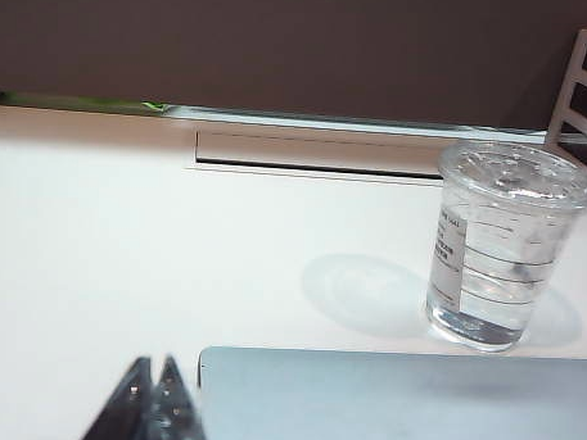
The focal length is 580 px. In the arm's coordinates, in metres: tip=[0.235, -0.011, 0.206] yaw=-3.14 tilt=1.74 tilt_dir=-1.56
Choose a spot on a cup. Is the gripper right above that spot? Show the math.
Cup: at (514, 198)
Going straight down, the gripper lands: below the picture
Gap right in the picture ≈ 0.186 m
Gap up in the picture ≈ 0.236 m
Picture right, in the arm's axes = (cos(yaw), sin(yaw)) = (cos(-3.14), sin(-3.14)) = (-1.000, -0.002)
Picture up, in the arm's axes = (-sin(yaw), cos(yaw)) = (0.002, -1.000)
Move = gap right × picture right + gap up × picture up = 0.186 × (-1.000, -0.002) + 0.236 × (0.002, -1.000) = (-0.186, -0.236) m
New position = tip + move = (0.235, -0.011) + (-0.186, -0.236) = (0.049, -0.247) m
Length of the move = √((-0.186)² + (-0.236)²) = 0.300 m
Lined up (within 0.02 m)? 0.300 ≥ 0.02, so no
